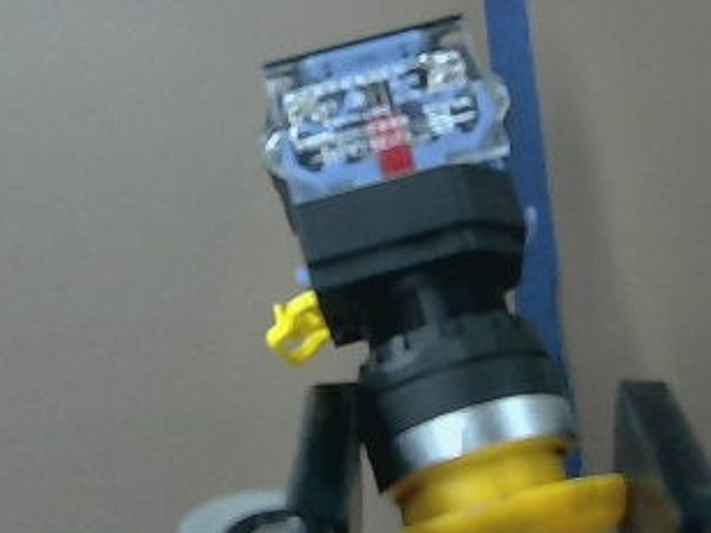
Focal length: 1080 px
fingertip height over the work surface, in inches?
Approx. 1.1 in.
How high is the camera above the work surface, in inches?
Approx. 7.4 in.
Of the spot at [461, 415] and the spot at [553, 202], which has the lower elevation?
The spot at [553, 202].
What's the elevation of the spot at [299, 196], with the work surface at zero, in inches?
Approx. 1.9 in.
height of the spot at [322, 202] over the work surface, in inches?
Approx. 2.0 in.
